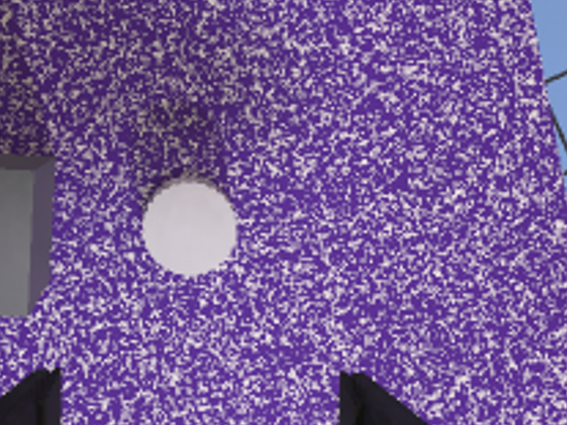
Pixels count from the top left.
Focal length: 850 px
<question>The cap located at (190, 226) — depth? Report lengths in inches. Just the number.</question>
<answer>13.7</answer>
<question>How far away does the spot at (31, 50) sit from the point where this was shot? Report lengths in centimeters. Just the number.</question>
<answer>35.1</answer>
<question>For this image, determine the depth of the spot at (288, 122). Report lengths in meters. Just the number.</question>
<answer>0.370</answer>
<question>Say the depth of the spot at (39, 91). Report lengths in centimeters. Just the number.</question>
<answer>35.5</answer>
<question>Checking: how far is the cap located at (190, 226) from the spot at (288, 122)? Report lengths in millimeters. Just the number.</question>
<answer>64</answer>
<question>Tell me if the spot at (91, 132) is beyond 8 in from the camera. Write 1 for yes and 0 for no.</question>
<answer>1</answer>
